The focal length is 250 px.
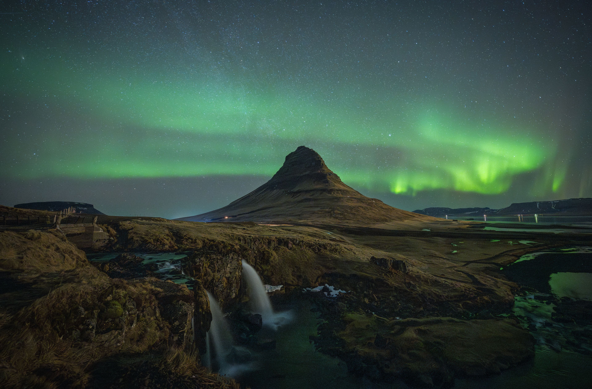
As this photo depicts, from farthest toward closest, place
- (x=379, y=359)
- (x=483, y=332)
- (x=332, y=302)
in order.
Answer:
(x=332, y=302) > (x=483, y=332) > (x=379, y=359)

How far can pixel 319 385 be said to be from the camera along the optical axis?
1176 cm

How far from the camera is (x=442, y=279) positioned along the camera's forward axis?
2583 cm

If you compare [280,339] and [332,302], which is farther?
[332,302]

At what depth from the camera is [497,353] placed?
13.3m

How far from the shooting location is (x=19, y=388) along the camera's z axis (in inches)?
209

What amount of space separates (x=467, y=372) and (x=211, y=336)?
531 inches

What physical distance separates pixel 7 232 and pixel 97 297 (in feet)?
26.0

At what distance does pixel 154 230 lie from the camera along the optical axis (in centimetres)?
2372

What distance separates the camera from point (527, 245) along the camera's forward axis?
54781 millimetres

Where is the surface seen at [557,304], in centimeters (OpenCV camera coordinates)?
(2239, 937, 2144)

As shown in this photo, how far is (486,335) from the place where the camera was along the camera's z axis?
590 inches

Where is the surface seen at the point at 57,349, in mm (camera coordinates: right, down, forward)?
(-6299, 4100, 6629)

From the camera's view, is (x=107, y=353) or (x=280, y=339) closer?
(x=107, y=353)

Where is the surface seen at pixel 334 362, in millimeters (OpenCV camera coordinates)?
(2034, 8926, 13367)

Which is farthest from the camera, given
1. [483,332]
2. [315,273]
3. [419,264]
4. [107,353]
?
[419,264]

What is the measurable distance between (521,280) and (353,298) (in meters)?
23.3

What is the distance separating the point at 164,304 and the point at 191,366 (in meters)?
3.83

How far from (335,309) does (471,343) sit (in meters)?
8.54

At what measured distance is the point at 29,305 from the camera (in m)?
7.09

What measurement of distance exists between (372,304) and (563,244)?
64.8 meters

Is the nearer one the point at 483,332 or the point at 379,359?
the point at 379,359

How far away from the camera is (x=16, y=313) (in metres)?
6.61
